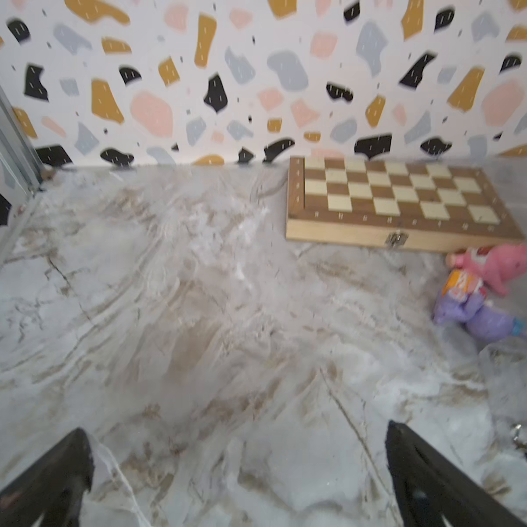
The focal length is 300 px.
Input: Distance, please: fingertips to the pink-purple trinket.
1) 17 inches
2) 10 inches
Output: 2)
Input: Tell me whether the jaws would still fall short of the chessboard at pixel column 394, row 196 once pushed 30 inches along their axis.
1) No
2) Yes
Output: 1)
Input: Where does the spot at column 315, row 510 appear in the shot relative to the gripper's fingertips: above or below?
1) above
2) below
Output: 2)
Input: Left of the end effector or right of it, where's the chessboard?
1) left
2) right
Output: 2)
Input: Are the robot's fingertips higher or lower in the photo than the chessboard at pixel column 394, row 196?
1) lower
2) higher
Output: 1)
